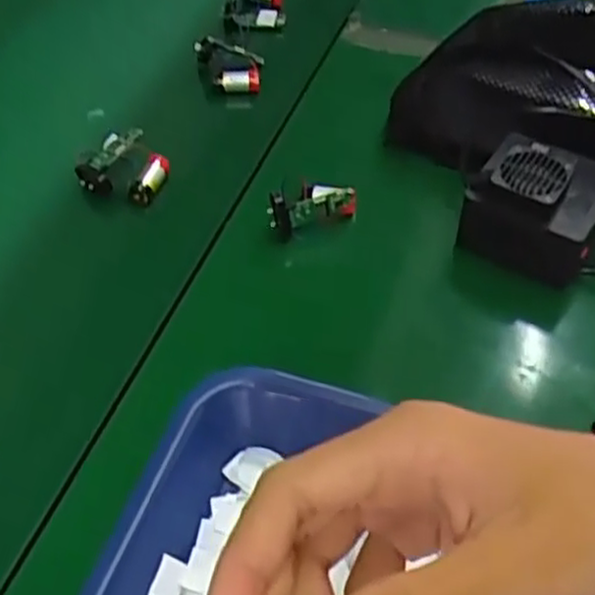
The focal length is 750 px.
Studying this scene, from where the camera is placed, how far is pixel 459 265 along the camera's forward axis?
488mm

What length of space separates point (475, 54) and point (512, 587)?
40.7cm

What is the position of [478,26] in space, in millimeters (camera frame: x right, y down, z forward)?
(123, -185, 510)

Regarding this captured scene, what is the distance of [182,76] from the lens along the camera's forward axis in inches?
24.09

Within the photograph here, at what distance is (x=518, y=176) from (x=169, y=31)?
34.3 centimetres

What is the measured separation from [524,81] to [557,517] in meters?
0.371

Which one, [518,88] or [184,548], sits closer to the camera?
[184,548]

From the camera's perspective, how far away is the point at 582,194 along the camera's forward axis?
1.516 ft

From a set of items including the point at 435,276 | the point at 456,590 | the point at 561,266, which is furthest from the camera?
the point at 435,276

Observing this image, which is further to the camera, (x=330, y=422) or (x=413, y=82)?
(x=413, y=82)

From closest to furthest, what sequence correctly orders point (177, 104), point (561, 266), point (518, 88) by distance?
point (561, 266) → point (518, 88) → point (177, 104)

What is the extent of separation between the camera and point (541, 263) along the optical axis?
457mm

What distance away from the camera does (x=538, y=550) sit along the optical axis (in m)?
0.193

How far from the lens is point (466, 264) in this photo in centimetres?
48.5

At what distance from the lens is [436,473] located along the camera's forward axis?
0.658 feet

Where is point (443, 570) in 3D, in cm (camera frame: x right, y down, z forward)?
(3.8, 7.1, 19.1)

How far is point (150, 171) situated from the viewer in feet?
1.692

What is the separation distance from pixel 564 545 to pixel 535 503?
13mm

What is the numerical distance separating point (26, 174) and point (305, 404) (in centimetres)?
40.9

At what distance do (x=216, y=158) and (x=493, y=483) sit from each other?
0.497 meters

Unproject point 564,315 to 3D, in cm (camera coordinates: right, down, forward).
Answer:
(16.7, 1.1, 46.2)

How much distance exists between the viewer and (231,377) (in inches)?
14.99

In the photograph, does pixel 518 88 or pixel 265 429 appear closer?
pixel 265 429
